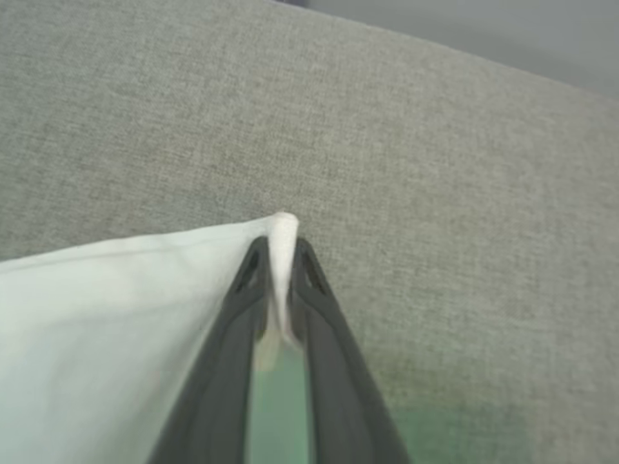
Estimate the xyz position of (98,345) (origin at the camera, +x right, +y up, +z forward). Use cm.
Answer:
(-5.5, -3.0, 7.7)

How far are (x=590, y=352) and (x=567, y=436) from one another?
2.8 cm

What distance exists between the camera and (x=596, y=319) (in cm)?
11.0

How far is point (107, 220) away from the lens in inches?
3.27

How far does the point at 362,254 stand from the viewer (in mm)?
96

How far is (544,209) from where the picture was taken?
4.53 inches

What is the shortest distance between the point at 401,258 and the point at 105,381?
0.291 ft

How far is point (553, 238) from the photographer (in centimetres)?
11.3

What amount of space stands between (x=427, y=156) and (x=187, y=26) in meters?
0.095

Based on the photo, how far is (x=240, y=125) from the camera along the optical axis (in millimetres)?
98

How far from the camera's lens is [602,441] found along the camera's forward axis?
0.102 m

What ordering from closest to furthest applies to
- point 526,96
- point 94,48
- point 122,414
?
1. point 122,414
2. point 94,48
3. point 526,96

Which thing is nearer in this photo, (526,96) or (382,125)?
(382,125)

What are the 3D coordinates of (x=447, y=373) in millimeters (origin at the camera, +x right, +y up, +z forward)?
(40, -41, 95)

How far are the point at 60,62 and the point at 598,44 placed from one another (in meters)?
0.502

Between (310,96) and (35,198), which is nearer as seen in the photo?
(35,198)

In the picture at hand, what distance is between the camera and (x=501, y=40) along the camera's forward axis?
38.3 centimetres

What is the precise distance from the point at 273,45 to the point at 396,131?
0.174ft

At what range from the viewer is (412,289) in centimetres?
9.8

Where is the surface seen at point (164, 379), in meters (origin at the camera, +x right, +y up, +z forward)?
(-0.039, -0.039, 0.081)

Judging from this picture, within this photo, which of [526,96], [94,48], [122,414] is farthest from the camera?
[526,96]

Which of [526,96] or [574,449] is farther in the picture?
[526,96]

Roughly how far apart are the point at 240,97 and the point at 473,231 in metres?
0.088
